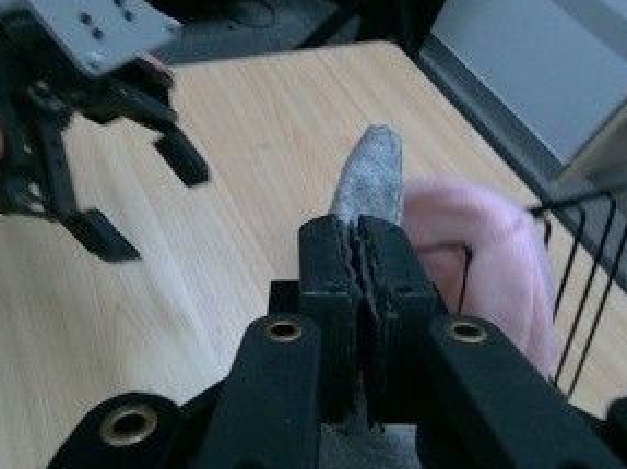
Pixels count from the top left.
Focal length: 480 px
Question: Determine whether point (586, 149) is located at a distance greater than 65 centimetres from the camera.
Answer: Yep.

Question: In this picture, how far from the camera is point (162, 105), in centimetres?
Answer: 29.1 centimetres.

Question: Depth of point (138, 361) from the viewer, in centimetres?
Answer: 35.2 centimetres.

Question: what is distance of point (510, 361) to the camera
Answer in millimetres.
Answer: 64 millimetres.

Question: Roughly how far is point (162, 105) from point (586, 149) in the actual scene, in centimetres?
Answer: 145.8 centimetres.

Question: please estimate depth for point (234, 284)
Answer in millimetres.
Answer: 407 millimetres.

